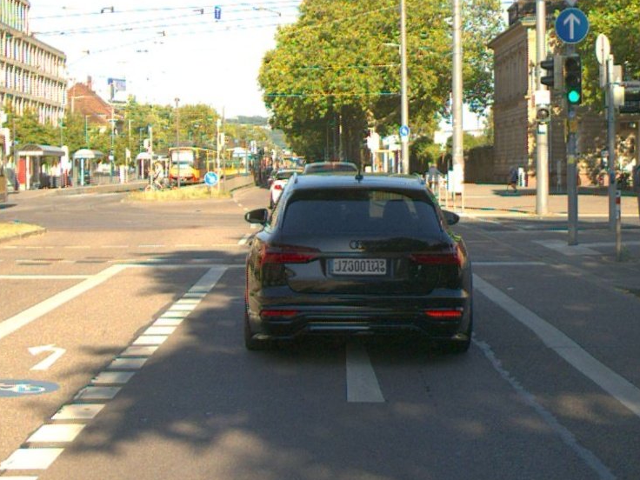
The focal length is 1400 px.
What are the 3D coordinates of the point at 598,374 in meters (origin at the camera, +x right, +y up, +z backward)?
(2.07, -0.95, -10.40)

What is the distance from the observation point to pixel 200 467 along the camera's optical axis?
7.32 metres

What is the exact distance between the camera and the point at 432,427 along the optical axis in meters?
8.37

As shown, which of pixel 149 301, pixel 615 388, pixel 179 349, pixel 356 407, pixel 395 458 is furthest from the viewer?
pixel 149 301

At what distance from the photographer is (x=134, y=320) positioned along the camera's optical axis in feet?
45.5

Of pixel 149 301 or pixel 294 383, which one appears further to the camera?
pixel 149 301

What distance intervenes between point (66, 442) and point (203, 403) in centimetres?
135

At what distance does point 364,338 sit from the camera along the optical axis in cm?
1064

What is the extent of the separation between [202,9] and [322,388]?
2698 centimetres

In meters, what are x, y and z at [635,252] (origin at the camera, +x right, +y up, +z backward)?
(5.09, -0.20, -22.56)

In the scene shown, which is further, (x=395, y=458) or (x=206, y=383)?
(x=206, y=383)

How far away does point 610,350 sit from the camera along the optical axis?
11.6m

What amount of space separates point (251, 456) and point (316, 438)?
54 centimetres

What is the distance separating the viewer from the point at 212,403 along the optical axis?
366 inches

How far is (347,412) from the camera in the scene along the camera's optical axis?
8853 millimetres

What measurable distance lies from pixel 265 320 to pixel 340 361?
34.7 inches

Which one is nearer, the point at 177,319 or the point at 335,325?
the point at 335,325

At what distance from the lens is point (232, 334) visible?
12.9 m

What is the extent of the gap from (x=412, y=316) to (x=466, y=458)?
3068 mm

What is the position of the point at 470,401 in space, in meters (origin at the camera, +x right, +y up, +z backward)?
(1.00, -1.01, -9.31)

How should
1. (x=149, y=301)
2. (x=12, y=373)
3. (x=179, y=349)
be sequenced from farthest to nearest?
(x=149, y=301)
(x=179, y=349)
(x=12, y=373)

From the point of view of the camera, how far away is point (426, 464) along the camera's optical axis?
7.38m

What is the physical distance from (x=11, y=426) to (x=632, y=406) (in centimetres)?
385
